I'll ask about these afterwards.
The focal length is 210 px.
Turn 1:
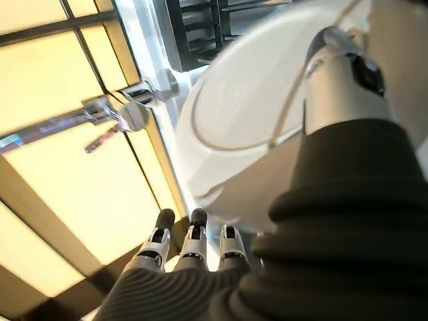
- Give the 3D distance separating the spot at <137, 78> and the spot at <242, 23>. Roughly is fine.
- 208mm
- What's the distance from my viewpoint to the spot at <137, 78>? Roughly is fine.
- 371mm
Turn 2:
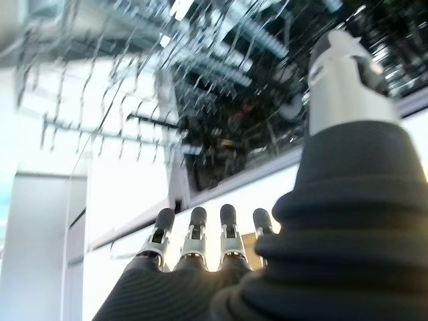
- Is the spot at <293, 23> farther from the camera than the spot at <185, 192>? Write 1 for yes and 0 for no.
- 0
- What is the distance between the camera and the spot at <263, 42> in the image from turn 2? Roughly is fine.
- 349mm
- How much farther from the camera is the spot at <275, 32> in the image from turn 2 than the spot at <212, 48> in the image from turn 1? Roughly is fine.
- 65mm
